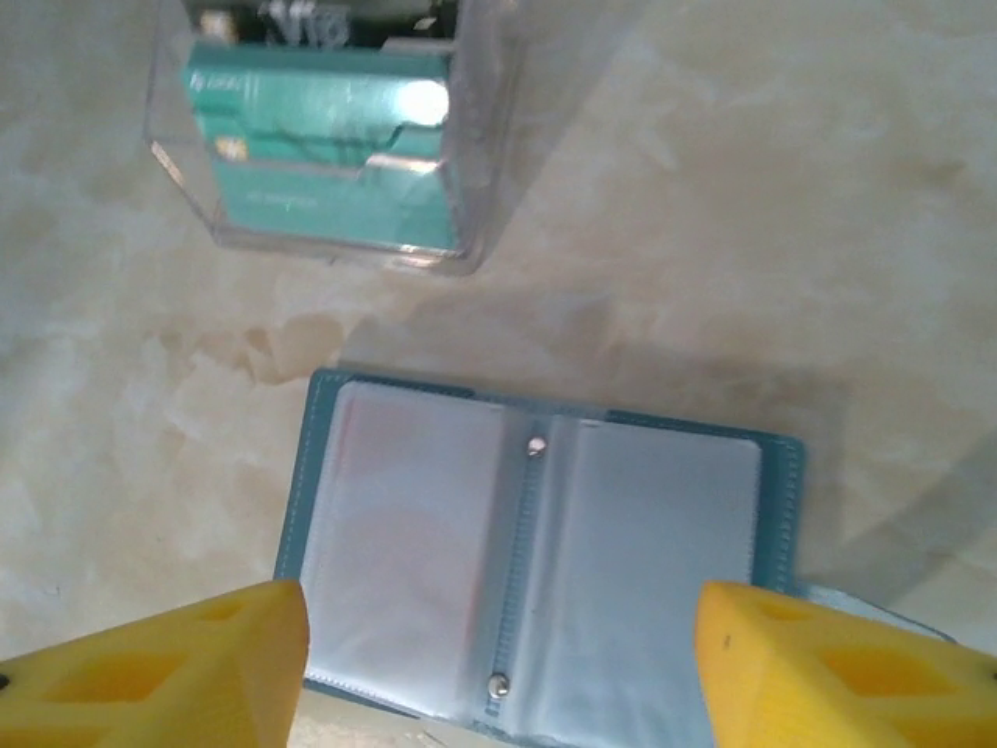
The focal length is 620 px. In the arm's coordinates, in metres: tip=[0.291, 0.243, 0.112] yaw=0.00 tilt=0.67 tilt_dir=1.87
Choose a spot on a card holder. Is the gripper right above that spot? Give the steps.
Card holder: at (538, 561)
Spot straight below the gripper: (570, 556)
Gap right in the picture ≈ -0.009 m
Gap up in the picture ≈ -0.002 m
Picture right, in the arm's axes = (cos(yaw), sin(yaw)) = (cos(0.00), sin(0.00)) = (1.000, 0.000)
Picture up, in the arm's axes = (-sin(yaw), cos(yaw)) = (0.000, 1.000)
Move = gap right × picture right + gap up × picture up = -0.009 × (1.000, 0.000) + (-0.002) × (0.000, 1.000) = (-0.009, -0.002) m
Target = tip + move = (0.291, 0.243) + (-0.009, -0.002) = (0.282, 0.241) m
Distance to move = √((-0.009)² + (-0.002)²) = 0.009 m
Lined up (within 0.02 m)? 0.009 < 0.02, so yes
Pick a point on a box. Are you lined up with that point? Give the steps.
Box: at (327, 141)
Spot straight below the gripper: (570, 556)
Gap right in the picture ≈ -0.069 m
Gap up in the picture ≈ 0.126 m
Picture right, in the arm's axes = (cos(yaw), sin(yaw)) = (cos(0.00), sin(0.00)) = (1.000, 0.000)
Picture up, in the arm's axes = (-sin(yaw), cos(yaw)) = (0.000, 1.000)
Move = gap right × picture right + gap up × picture up = -0.069 × (1.000, 0.000) + 0.126 × (0.000, 1.000) = (-0.069, 0.126) m
Target = tip + move = (0.291, 0.243) + (-0.069, 0.126) = (0.222, 0.369) m
Distance to move = √((-0.069)² + 0.126²) = 0.144 m
Lined up (within 0.02 m)? 0.144 ≥ 0.02, so no
